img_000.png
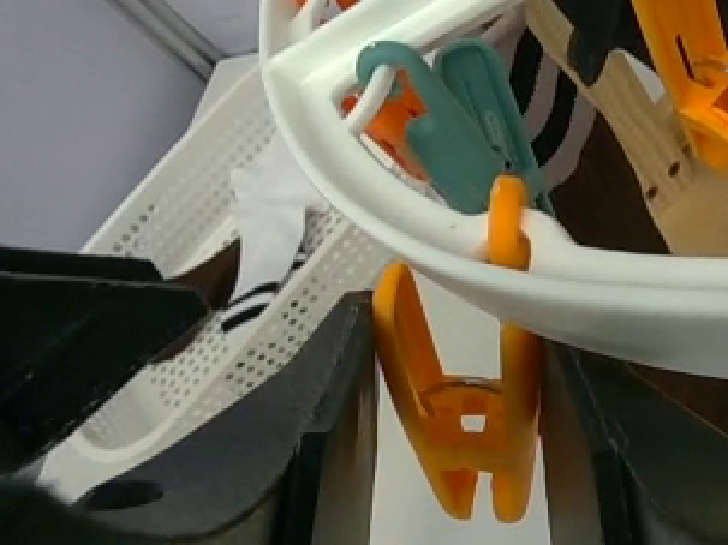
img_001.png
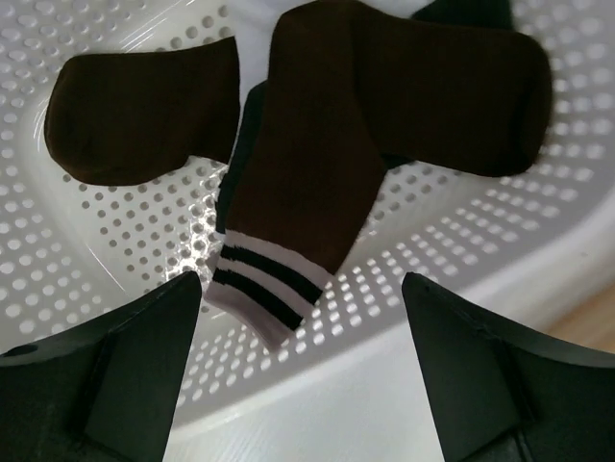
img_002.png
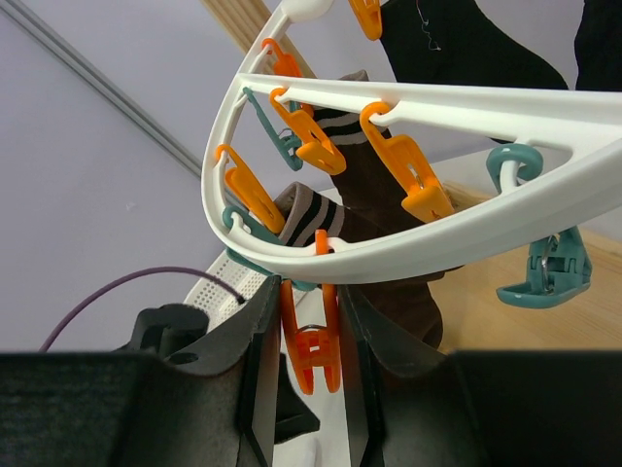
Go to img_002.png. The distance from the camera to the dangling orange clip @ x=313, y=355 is 15 centimeters.
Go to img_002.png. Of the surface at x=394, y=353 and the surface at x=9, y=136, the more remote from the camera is the surface at x=9, y=136.
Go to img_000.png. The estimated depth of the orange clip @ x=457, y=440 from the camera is 15 centimeters.
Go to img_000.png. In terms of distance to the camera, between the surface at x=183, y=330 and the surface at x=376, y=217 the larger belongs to the surface at x=183, y=330.
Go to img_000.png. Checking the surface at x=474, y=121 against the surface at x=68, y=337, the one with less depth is the surface at x=474, y=121.
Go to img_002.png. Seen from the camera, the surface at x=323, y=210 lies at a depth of 30 centimeters.
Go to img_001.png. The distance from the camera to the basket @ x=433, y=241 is 23 centimeters.
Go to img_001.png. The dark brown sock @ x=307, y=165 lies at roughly 21 centimeters from the camera.
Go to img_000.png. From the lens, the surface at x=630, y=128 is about 57 centimeters away.
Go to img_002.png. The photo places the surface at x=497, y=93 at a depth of 10 centimeters.
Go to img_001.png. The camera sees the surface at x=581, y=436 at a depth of 6 centimeters.
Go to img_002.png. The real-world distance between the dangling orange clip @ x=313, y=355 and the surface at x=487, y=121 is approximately 10 centimeters.
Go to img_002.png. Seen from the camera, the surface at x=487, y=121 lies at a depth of 11 centimeters.
